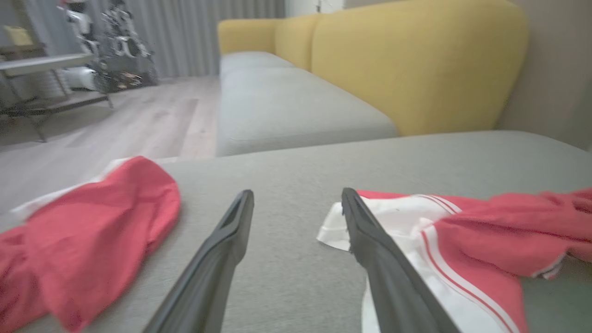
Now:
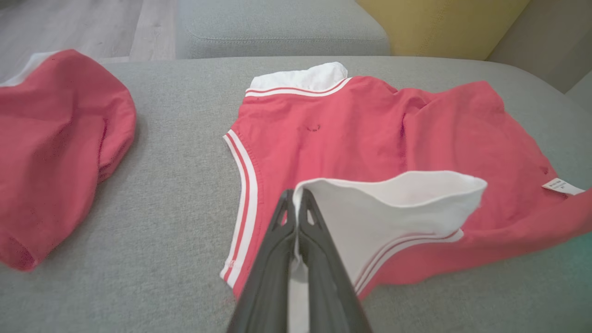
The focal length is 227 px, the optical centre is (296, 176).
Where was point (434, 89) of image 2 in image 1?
[438, 161]
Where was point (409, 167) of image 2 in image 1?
hidden
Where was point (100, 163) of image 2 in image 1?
[147, 240]
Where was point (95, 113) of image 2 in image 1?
[150, 200]
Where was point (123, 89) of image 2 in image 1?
[172, 182]
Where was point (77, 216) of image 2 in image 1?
[123, 284]
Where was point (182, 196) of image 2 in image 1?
hidden
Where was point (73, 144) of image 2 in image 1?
[130, 225]
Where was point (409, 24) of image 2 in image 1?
[410, 110]
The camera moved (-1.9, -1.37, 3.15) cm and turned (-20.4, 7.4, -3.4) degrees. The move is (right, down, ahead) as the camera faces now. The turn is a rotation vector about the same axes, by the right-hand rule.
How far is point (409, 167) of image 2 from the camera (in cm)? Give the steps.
Same point in image 1: hidden, so can't triangulate
Estimated depth ≈ 24.1 cm
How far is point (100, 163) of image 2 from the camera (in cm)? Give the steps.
Same point in image 1: (147, 240)
Lens distortion: too large to triangulate
Estimated depth ≈ 19.1 cm
